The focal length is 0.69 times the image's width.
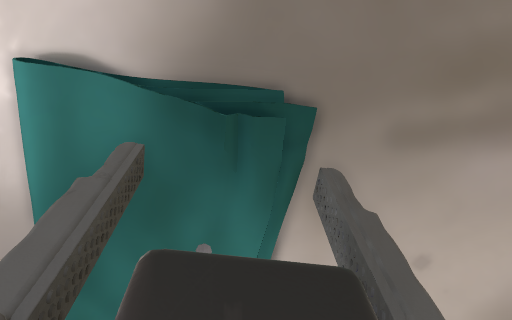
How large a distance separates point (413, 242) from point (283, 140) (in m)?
0.12

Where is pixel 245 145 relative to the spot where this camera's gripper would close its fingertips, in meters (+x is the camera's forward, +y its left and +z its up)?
(0.034, -0.005, 0.014)

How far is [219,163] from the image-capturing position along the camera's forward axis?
20.9cm

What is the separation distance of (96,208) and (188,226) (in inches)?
4.86

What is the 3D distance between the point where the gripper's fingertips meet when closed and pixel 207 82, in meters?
0.06

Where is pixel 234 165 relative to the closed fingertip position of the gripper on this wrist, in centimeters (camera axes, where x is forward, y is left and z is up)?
(4.2, 0.1, 0.2)

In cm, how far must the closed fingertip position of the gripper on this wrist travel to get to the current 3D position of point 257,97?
5.1

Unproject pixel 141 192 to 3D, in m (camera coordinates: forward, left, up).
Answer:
(0.220, 0.070, -0.020)

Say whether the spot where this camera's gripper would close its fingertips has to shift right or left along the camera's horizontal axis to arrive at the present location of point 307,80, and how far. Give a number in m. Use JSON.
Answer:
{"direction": "right", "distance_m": 0.040}

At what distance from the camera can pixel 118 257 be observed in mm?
238

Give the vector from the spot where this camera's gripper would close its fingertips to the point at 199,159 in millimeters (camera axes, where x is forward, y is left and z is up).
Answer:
(43, 22, 6)

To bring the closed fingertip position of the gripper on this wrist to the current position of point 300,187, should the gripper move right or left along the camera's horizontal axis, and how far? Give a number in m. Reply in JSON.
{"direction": "right", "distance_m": 0.039}

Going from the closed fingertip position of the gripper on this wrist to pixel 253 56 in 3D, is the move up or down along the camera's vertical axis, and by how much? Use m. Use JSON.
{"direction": "up", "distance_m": 0.061}

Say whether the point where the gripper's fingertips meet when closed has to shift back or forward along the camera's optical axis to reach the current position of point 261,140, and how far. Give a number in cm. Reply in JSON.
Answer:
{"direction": "forward", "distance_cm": 3.3}

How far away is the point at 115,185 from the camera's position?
124 millimetres

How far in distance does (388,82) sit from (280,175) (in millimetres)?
81

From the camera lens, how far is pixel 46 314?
0.08 meters

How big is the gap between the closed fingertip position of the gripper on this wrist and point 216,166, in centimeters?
4.4

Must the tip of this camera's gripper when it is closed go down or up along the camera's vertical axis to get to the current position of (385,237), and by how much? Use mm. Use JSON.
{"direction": "down", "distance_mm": 20}

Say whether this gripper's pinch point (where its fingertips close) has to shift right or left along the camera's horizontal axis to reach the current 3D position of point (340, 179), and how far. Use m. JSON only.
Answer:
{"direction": "right", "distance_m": 0.048}
